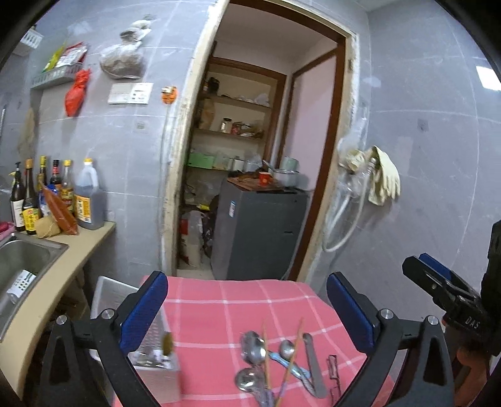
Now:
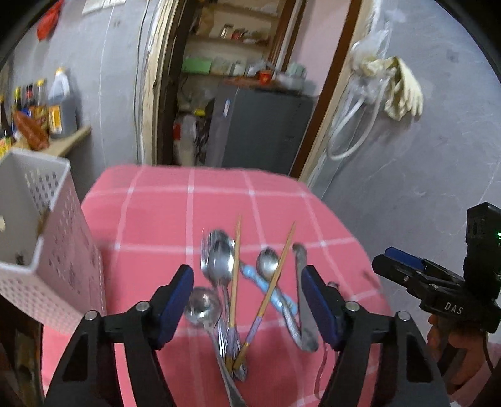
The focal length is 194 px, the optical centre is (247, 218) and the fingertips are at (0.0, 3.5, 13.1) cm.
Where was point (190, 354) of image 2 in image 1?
out of view
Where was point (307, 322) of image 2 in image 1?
[318, 379]
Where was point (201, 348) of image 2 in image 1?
[250, 404]
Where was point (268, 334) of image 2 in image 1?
[292, 391]
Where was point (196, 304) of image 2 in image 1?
[244, 378]
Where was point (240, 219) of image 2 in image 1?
[264, 322]
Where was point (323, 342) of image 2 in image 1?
[330, 391]
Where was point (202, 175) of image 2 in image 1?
[231, 289]
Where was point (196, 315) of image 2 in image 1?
[244, 385]
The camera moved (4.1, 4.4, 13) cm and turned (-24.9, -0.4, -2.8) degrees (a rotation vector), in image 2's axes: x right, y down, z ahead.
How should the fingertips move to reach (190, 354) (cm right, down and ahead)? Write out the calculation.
In image 1: out of view, so can't triangulate
Depth by eye ≈ 15.0 cm
Right of the camera ≈ -5.7 cm
Down from the camera ≈ 13.5 cm
Offset = (right, down, depth) − fingertips = (-5.7, 13.5, 15.0) − (0.0, 3.5, 13.1) = (-5.7, 10.0, 1.9) cm
Would the fingertips close on that exact spot? no
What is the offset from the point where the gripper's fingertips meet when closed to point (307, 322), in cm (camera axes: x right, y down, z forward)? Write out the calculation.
In image 1: (318, 379)
Lens distortion: too large to triangulate
Depth by eye ≈ 18.9 cm
Right of the camera ≈ 6.8 cm
Down from the camera ≈ 11.8 cm
Offset = (right, down, depth) − fingertips = (6.8, 11.8, 18.9) − (0.0, 3.5, 13.1) = (6.8, 8.3, 5.8) cm
Would the fingertips close on that exact spot? no
